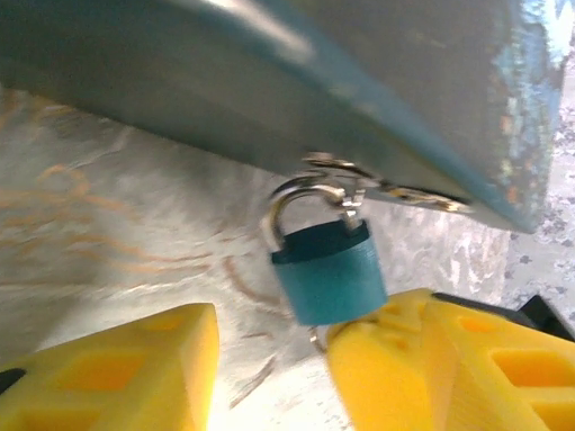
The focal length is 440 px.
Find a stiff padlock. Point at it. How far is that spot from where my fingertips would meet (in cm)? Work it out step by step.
Where the fingertips would meet: pixel (318, 327), depth ≈ 9.3 cm
Stiff padlock: pixel (325, 265), depth ≈ 9.9 cm
Ahead = object depth - fingertip depth = 9.9 - 9.3 = 0.6 cm
Right of the fingertips ≈ 0.2 cm
Down from the fingertips ≈ -1.2 cm
Distance = sqrt(ahead^2 + right^2 + down^2) = sqrt(0.6^2 + 0.2^2 + (-1.2)^2) = 1.4 cm
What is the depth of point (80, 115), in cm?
9.1
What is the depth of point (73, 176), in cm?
9.1
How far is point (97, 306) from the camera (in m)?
0.099
